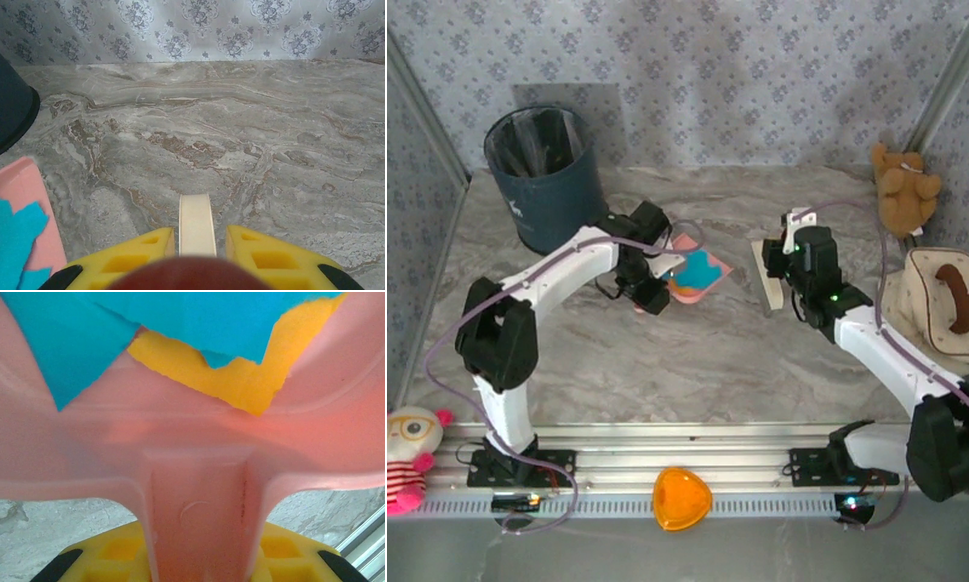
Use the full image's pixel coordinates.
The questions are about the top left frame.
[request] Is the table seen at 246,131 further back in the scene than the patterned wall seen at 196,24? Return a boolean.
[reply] false
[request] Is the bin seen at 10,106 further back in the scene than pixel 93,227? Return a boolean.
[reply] true
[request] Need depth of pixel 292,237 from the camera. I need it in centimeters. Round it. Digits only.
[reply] 27
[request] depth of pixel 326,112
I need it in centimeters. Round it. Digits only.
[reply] 37
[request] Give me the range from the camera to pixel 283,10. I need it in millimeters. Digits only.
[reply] 396
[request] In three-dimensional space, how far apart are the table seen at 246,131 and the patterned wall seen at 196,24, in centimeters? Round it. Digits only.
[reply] 22
